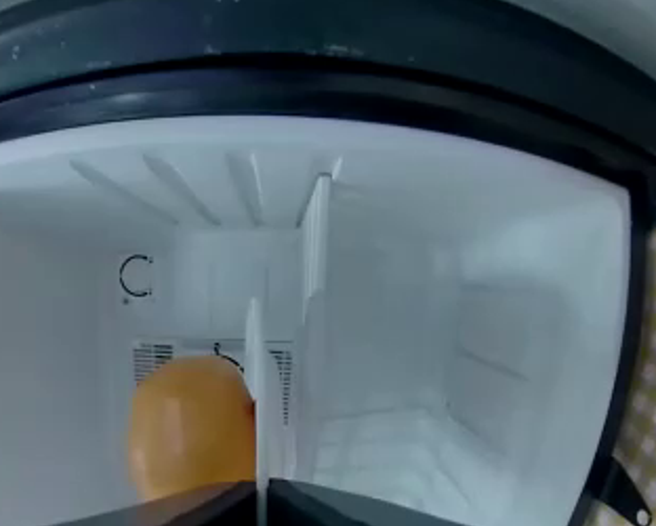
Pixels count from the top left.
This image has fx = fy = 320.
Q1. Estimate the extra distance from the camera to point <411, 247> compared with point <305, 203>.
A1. It's 4.7 inches farther away.

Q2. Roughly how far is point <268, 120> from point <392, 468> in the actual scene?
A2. About 15.0 inches.

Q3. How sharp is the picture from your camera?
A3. Slightly blurry and soft

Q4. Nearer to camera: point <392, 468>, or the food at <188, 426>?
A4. The food at <188, 426> is the nearer one.

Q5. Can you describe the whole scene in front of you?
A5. I'm looking into a mostly empty white compartment with a dark rim, which looks like the inside of a fridge or freezer. A smooth, rounded orange object is at the lower left, near my dark gripper, and there are vents on the back wall. A bit of yellowish checked pattern shows at the right edge.

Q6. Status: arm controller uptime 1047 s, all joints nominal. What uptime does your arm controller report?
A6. 1047 s

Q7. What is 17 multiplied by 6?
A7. 102

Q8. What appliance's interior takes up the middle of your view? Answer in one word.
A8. Refrigerator

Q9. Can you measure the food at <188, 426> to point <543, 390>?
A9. My estimate is 9.3 inches.

